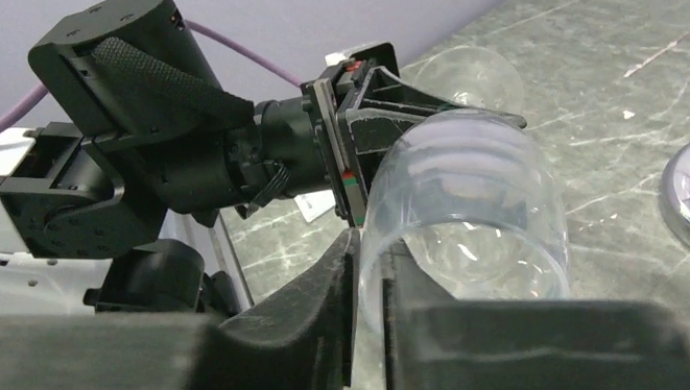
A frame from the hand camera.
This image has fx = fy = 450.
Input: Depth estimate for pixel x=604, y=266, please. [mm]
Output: approximately 352 mm
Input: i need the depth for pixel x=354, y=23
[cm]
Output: approximately 64.0 cm
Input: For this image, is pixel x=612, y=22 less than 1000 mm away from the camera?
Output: yes
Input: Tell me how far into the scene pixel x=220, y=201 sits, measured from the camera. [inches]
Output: approximately 10.6 in
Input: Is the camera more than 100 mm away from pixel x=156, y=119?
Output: yes
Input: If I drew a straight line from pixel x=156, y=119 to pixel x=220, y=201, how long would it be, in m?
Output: approximately 0.060 m
